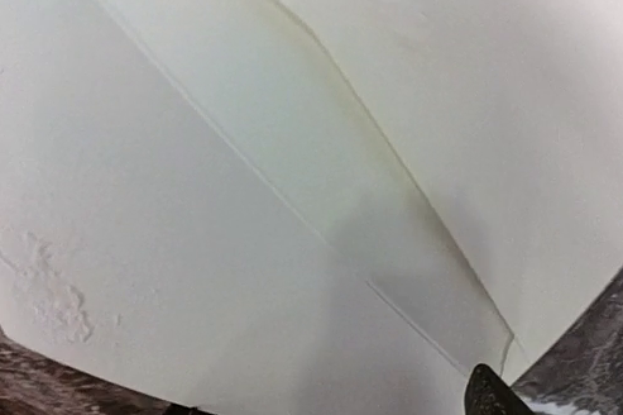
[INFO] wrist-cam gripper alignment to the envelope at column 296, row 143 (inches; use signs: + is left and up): +0, +2
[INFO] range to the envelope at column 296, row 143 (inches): 4
